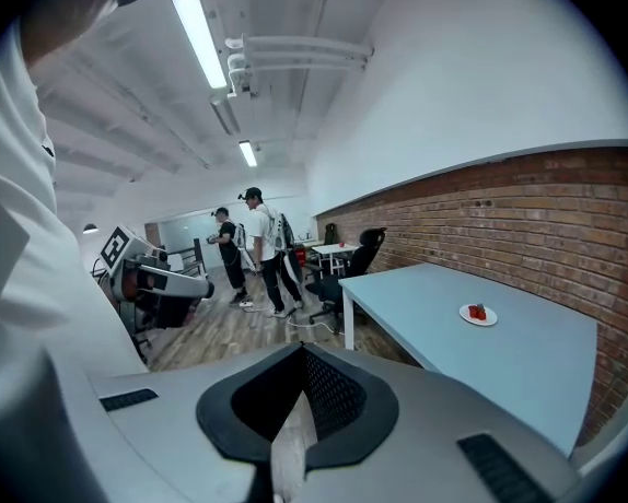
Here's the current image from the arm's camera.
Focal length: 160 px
The spot at 352,336 — depth? In m, please.
Answer:
1.09 m.
Depth-wise, how much farther is the spot at 216,324 than the spot at 432,256? In m, please.
Answer:
0.70 m.
Of the spot at 327,250 and the spot at 175,189, which lies nearer to the camera?
Answer:
The spot at 327,250.
please estimate depth for the spot at 304,300
In m, please.
Answer:
2.45 m.
Camera distance of the spot at 306,220? In m, please.
Answer:
4.90 m.
